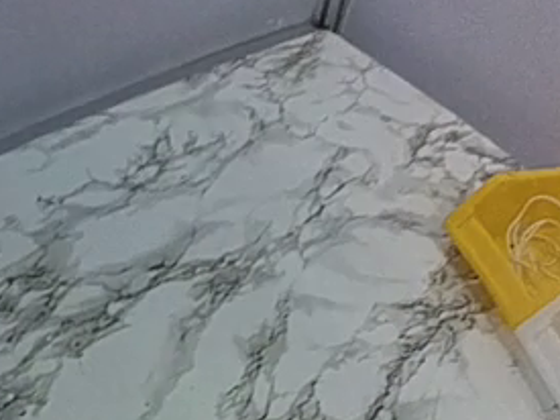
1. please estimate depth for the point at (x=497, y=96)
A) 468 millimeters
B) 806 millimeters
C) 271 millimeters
B)
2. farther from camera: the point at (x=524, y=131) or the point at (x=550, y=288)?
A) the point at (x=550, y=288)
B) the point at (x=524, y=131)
B)
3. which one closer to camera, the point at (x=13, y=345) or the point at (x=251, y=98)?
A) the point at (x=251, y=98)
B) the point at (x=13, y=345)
B)
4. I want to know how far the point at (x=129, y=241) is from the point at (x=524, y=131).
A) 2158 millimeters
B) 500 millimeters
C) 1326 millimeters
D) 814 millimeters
B)
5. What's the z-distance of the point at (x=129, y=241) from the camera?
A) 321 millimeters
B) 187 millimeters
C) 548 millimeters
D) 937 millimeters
C)
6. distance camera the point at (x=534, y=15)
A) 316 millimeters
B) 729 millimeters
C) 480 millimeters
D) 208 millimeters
B)
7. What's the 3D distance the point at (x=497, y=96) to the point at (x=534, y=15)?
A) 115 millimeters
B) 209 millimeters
A)
